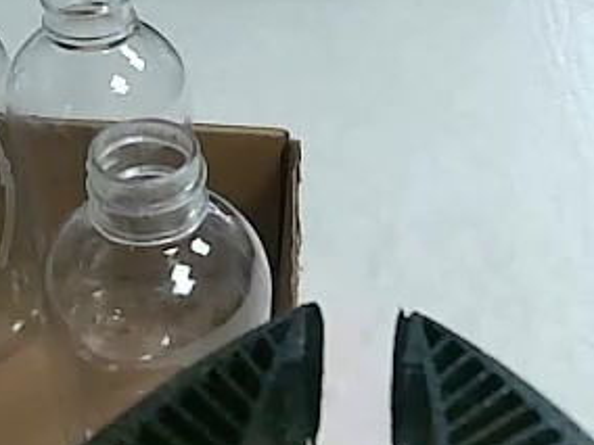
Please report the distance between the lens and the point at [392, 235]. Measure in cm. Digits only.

30.7

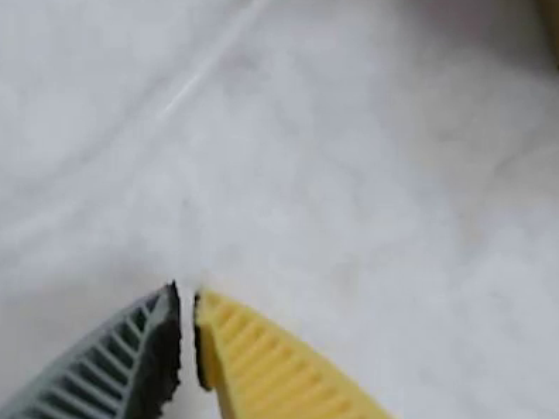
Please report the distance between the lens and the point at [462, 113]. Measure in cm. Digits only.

15.5

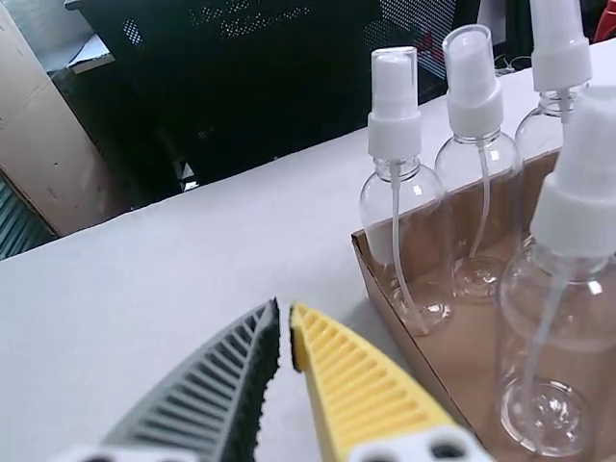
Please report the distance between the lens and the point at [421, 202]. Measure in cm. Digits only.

20.8

